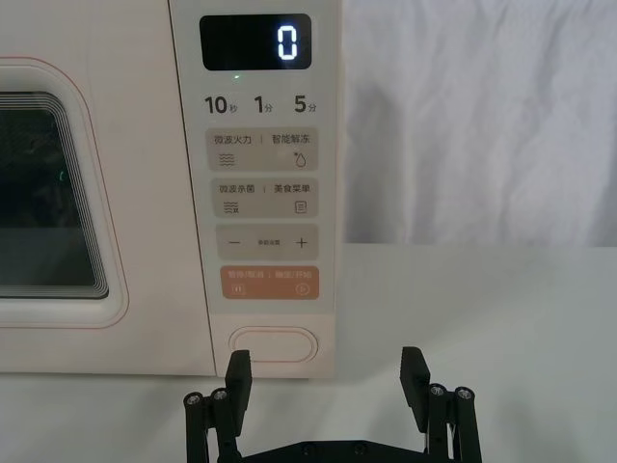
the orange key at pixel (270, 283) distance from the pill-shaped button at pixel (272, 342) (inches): 1.7
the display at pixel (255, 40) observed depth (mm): 179
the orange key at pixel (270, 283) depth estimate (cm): 22.8
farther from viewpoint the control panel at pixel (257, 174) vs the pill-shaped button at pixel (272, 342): pill-shaped button
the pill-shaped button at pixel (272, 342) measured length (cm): 5.6
